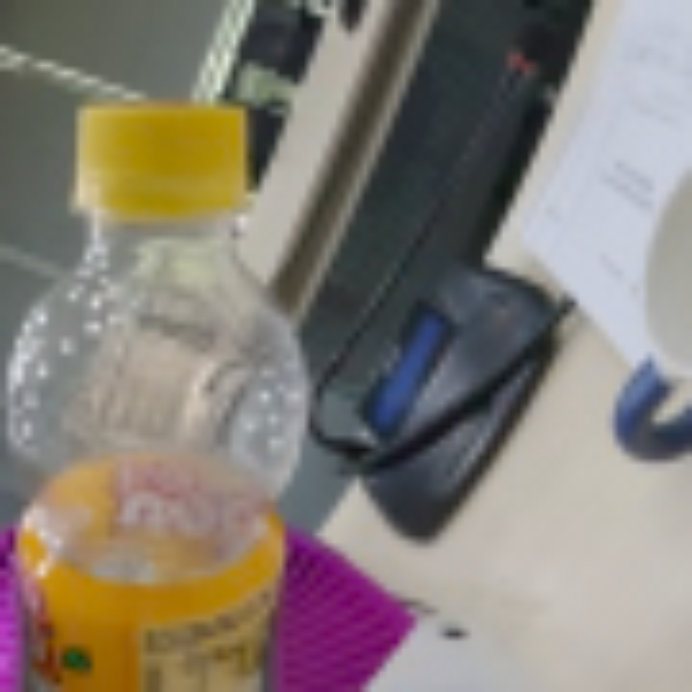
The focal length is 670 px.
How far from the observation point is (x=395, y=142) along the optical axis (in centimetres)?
172.6

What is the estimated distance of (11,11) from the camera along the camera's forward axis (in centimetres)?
403.7

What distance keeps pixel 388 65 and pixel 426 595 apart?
125.9 cm

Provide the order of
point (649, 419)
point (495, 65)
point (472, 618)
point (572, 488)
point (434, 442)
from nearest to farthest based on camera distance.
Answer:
1. point (649, 419)
2. point (572, 488)
3. point (472, 618)
4. point (434, 442)
5. point (495, 65)

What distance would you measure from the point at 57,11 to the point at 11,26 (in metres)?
0.372

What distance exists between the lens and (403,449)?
49.1 cm

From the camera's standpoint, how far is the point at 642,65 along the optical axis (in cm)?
38.8

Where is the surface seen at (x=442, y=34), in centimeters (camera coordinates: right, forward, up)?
(29.4, 163.9, 79.7)

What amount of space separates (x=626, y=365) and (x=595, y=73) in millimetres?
236

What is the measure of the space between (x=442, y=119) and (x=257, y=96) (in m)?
2.989

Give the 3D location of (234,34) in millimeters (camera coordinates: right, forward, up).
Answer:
(-727, 4500, 2265)

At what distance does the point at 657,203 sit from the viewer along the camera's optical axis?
1.160 feet

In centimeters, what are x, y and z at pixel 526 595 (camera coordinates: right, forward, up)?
(11.3, 36.4, -14.4)

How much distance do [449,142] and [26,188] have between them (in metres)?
3.811

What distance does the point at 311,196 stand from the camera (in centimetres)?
152.3

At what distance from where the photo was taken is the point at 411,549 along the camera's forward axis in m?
0.510

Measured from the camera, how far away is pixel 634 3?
0.403m

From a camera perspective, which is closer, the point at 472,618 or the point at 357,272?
the point at 472,618

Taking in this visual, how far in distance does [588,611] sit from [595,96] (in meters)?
0.330

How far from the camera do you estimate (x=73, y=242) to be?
183.19 inches

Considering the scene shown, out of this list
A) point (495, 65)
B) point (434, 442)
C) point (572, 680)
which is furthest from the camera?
point (495, 65)

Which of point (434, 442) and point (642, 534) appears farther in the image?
point (434, 442)

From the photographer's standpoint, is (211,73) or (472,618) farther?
(211,73)
